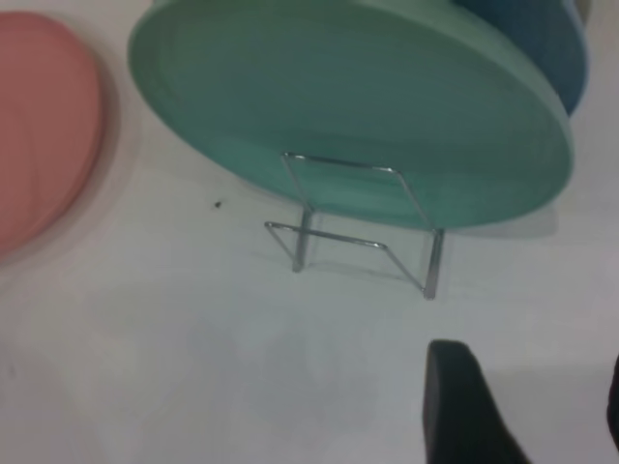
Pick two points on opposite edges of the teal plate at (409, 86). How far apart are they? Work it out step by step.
Physical span ≈ 19.1 cm
Opposite edges: (158, 114), (566, 114)
Span in the image = 566 - 158 = 408 px
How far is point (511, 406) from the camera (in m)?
0.322
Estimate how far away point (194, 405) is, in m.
0.368
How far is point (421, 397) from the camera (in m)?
0.335
